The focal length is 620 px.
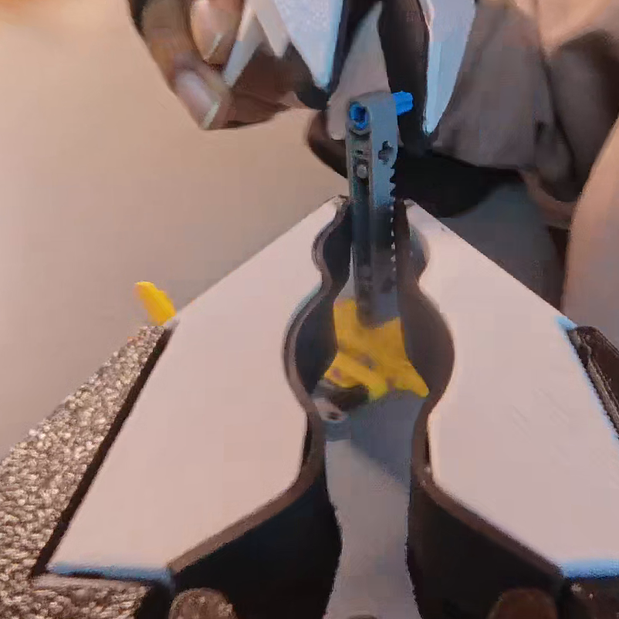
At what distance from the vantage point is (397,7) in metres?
0.15

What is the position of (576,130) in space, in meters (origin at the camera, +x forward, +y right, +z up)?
(0.383, 0.176, 0.118)

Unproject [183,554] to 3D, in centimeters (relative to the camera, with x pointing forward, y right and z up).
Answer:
(6.8, -1.2, -2.5)

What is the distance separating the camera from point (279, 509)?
71 millimetres

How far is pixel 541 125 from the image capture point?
39.6cm

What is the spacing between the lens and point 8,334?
24.6 cm

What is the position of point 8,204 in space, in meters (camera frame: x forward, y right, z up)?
(0.297, -0.133, 0.049)

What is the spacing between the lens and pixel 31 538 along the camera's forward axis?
71mm

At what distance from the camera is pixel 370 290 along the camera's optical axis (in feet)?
0.47

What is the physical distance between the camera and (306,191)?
0.37m

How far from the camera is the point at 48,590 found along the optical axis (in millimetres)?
67

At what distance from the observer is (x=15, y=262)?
27.2 centimetres
